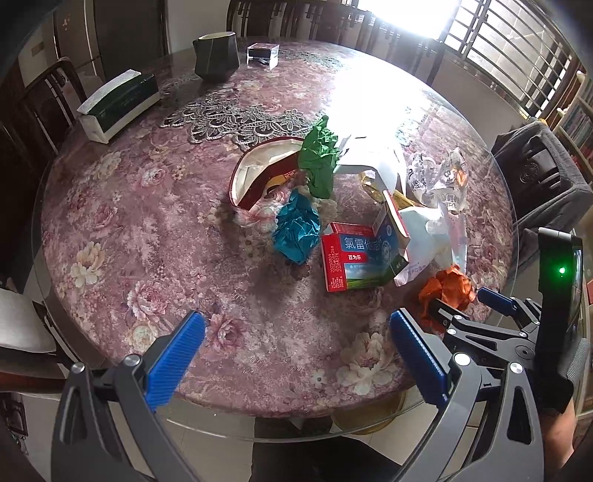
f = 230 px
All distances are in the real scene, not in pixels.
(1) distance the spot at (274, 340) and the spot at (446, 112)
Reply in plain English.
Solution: My estimate is 0.746 m.
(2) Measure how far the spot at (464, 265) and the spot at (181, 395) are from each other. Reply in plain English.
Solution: Straight line: 0.312 m.
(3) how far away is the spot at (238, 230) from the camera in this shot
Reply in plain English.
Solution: About 0.225 m.
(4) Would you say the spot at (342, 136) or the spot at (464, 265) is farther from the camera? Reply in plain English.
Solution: The spot at (342, 136) is the more distant one.
